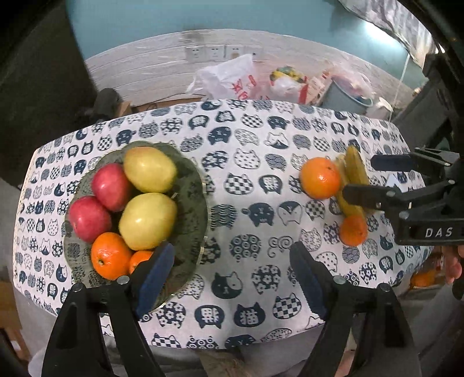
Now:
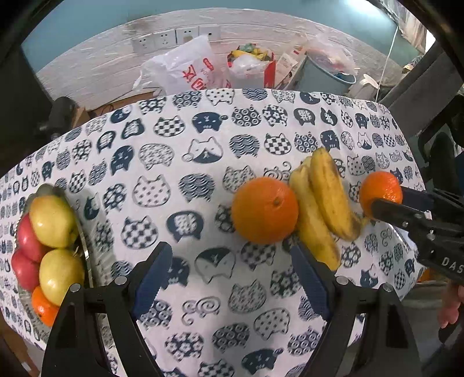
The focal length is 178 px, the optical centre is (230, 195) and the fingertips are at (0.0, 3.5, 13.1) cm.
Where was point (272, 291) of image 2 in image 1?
[324, 238]
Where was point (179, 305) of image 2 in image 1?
[266, 240]
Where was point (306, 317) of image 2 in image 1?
[348, 261]
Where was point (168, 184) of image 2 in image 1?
[257, 157]
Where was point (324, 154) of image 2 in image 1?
[354, 149]
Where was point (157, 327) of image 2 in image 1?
[248, 259]
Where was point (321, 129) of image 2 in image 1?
[348, 138]
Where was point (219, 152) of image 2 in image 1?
[286, 143]
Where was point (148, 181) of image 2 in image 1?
[243, 152]
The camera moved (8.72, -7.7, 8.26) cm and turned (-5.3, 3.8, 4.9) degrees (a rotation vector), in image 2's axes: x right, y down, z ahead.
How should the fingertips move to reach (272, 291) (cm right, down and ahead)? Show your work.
In image 1: (324, 238)
Lens distortion: too large to triangulate
Depth by eye ~ 17.5 cm
Right of the camera ~ 4.6 cm
Down from the camera ~ 10.7 cm
From the fingertips = (right, down, depth) - fingertips = (4.6, 10.7, 17.5) - (0.0, 3.5, 13.1) = (4.6, 7.2, 4.4) cm
Would the fingertips close on that exact spot? no
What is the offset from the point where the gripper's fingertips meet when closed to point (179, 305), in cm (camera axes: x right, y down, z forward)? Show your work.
In image 1: (266, 240)
Lens distortion: too large to triangulate
Depth by eye ~ 15.0 cm
Right of the camera ~ -5.1 cm
Down from the camera ~ 11.1 cm
From the fingertips = (right, down, depth) - fingertips = (-5.1, 11.1, 15.0) - (0.0, 3.5, 13.1) = (-5.1, 7.6, 1.9) cm
Would the fingertips close on that exact spot? no
